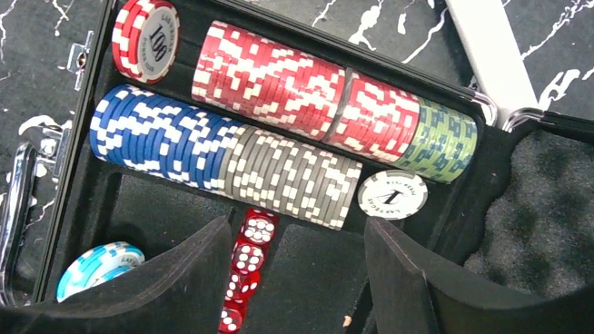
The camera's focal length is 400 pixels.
hand lateral shift for the black case near (117, 205): Left 105 millimetres
gripper advance to level with the black case near (117, 205): 51 millimetres
